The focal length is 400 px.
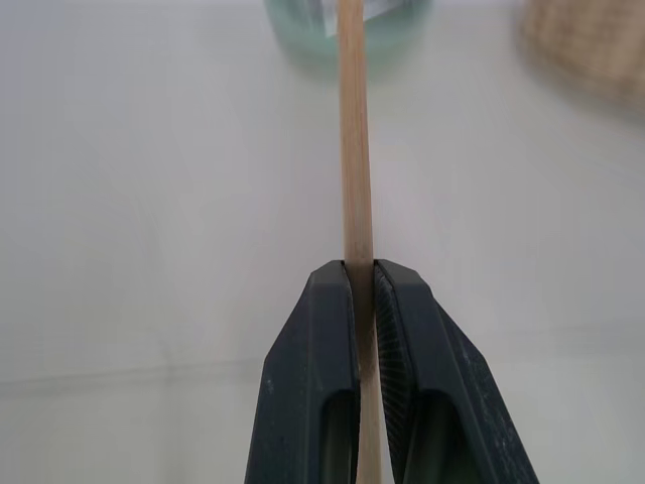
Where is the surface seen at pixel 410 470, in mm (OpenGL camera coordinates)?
(15, -38, -66)

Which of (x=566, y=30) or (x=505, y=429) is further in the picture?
(x=566, y=30)

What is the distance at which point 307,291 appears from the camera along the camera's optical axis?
76 millimetres

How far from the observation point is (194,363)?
0.625 feet

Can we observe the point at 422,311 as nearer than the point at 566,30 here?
Yes

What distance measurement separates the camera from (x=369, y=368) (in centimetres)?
9.3

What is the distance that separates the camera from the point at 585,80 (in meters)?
0.30

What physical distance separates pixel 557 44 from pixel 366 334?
1.055ft

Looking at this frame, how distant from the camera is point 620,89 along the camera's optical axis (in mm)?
287

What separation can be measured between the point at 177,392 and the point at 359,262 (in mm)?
131

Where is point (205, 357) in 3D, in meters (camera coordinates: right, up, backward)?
(-0.056, -0.055, -0.192)

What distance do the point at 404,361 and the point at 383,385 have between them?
0.054 ft

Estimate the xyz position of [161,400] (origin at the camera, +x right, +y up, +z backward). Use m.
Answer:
(-0.072, -0.071, -0.179)

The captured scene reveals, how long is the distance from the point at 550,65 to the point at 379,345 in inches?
12.95

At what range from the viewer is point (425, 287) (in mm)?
76

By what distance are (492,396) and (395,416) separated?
0.02 meters

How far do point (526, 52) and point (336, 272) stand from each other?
33.7 centimetres

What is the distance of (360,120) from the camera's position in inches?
3.91

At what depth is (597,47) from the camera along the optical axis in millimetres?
282

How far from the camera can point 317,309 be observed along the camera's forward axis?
71 millimetres
